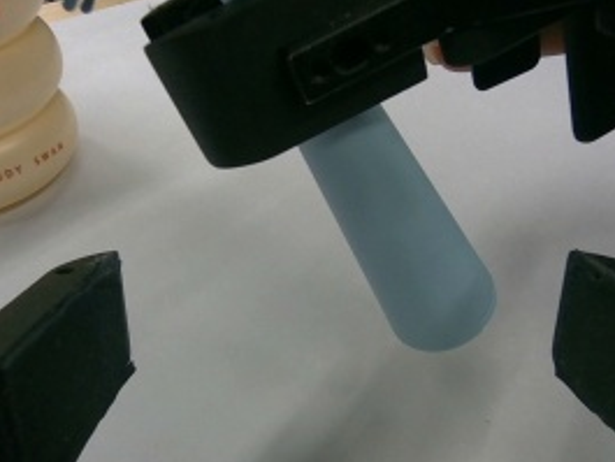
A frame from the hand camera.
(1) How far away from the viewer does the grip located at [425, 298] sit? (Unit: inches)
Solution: Estimated at 4.6 in.
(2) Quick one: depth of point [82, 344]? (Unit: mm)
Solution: 78 mm or so.
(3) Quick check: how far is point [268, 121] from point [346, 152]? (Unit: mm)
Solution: The distance is about 28 mm.
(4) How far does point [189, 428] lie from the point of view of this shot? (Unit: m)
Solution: Around 0.153 m.
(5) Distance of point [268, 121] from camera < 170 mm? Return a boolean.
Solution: True
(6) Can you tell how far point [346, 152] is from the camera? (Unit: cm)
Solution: It's 10.0 cm away.
